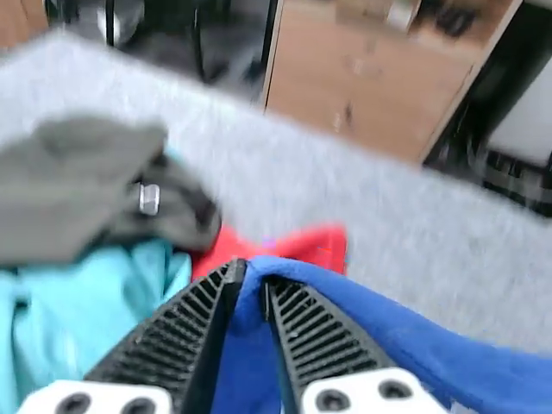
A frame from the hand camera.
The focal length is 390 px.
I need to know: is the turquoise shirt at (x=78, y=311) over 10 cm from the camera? Yes
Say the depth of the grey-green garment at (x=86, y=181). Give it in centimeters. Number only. 28.7
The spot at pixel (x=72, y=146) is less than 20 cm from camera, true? No
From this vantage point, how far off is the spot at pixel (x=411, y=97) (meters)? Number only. 1.021
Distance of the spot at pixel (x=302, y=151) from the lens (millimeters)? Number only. 415
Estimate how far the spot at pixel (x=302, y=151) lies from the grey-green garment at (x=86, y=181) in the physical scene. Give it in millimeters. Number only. 216
